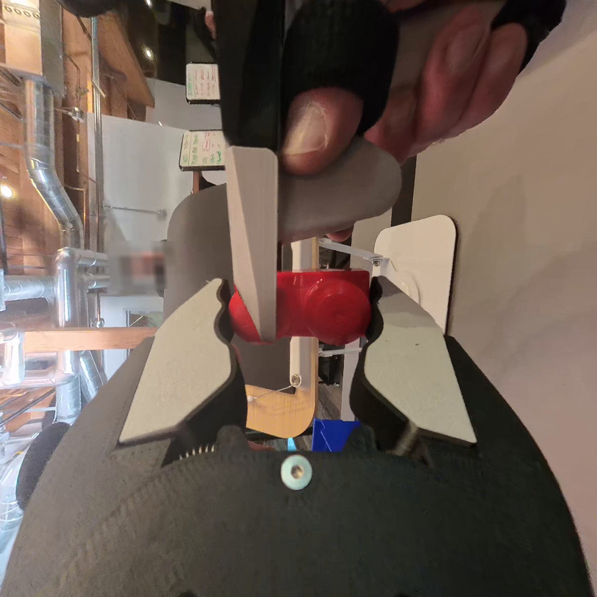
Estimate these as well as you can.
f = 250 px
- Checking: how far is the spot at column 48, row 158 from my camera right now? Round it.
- Somewhere near 239 cm.
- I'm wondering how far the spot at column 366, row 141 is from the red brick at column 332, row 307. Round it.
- Best guess: 6 cm.
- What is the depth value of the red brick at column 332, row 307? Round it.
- Close to 10 cm.
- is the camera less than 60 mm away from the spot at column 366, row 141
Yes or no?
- No.
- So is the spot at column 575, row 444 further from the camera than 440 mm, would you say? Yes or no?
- No.
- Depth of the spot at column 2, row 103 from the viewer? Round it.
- It's roughly 273 cm from the lens.
